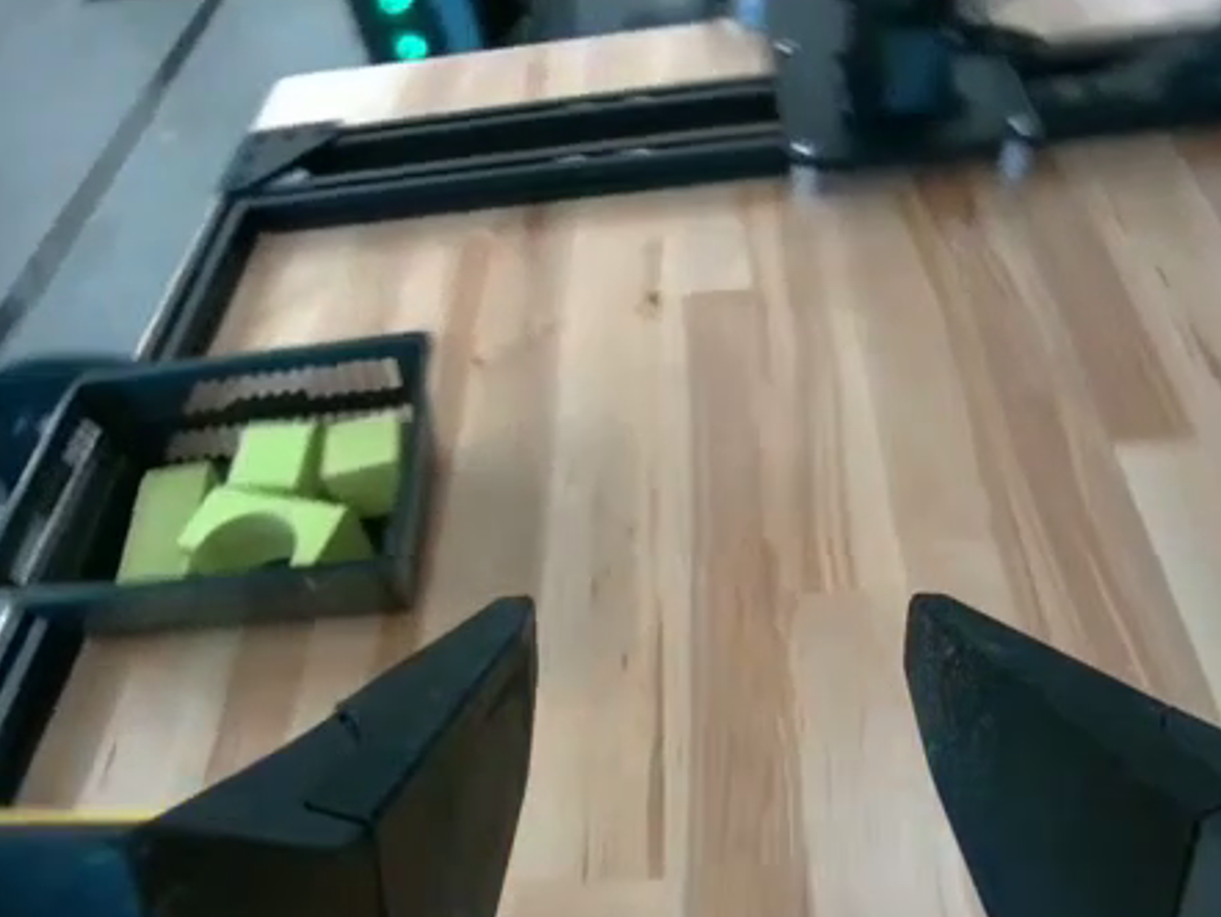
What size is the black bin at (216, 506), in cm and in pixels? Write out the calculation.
Real size ~ 15.8 cm
Edges: (8, 503), (432, 470)
Apparent size = sqrt((432 - 8)**2 + (503 - 470)**2) = 425 px
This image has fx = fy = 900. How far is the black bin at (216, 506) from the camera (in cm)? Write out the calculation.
Depth = focal length * real size / apparent size = 900 * 15.8 / 425 = 33.5 cm
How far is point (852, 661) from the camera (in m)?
0.306
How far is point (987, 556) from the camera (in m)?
0.323
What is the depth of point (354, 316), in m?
0.457
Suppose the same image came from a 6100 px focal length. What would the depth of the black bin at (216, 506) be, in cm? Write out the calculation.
Depth = focal length * real size / apparent size = 6100 * 15.8 / 425 = 226.8 cm
